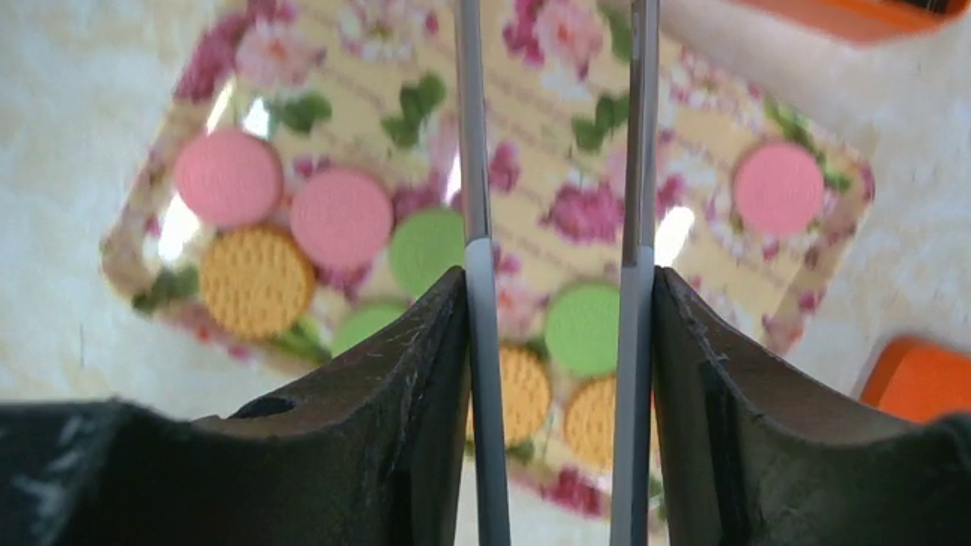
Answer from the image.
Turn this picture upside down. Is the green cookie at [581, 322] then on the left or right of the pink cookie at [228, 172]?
Left
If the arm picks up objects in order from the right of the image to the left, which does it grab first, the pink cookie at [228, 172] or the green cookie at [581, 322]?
The green cookie
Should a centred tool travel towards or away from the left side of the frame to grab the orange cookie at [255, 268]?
Towards
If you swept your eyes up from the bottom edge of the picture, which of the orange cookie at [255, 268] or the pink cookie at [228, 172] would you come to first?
The orange cookie
